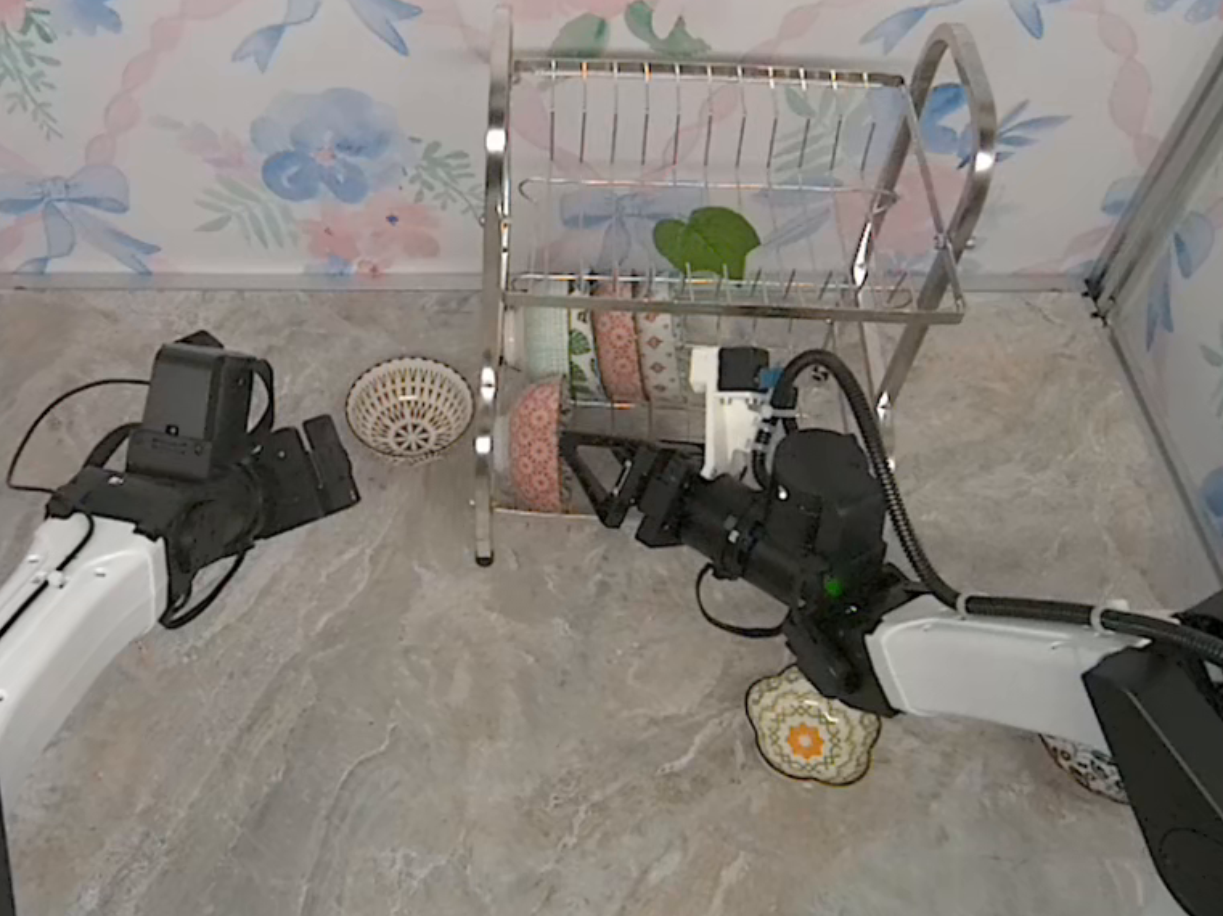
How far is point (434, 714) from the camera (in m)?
0.939
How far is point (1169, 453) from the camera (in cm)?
115.9
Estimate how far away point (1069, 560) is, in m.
1.030
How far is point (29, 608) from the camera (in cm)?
54.3
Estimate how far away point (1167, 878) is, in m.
0.520
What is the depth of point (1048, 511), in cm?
106.5
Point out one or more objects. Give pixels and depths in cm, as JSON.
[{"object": "pale green grid bowl", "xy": [547, 327], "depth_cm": 101.7}, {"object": "green leaf-shaped dish", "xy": [715, 241], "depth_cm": 87.4}]
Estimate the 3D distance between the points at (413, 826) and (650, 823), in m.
0.174
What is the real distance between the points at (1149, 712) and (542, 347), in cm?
59.4
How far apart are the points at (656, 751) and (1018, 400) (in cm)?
51.7
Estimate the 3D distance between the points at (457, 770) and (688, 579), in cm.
25.8
